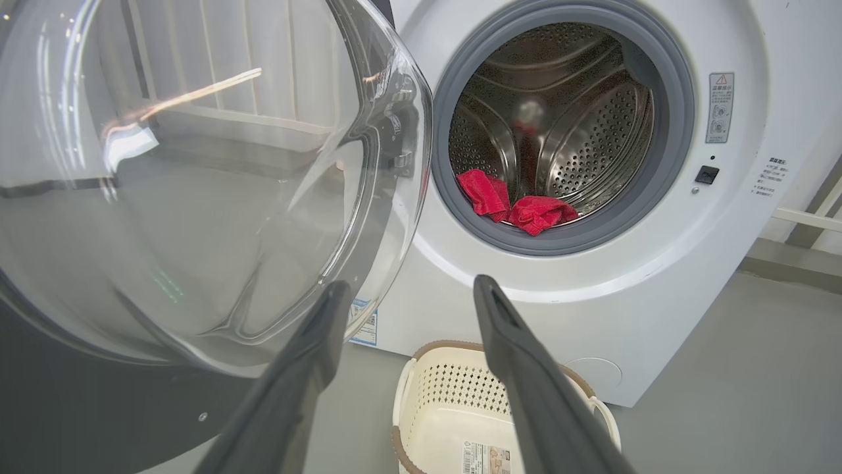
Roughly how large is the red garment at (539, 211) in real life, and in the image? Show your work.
True span ≈ 8.7 cm
Endpoints: (512, 223), (563, 202)
Apparent span = √((563 - 512)² + (223 - 202)²) = 55 px
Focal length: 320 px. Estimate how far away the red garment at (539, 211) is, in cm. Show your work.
Depth = focal length × true span / apparent span = 320 × 8.7 / 55 = 50.6 cm
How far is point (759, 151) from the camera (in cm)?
34.5
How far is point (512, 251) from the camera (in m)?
0.489
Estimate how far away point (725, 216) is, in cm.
38.5
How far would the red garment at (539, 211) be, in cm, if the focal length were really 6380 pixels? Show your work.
Depth = focal length × true span / apparent span = 6380 × 8.7 / 55 = 1009.2 cm
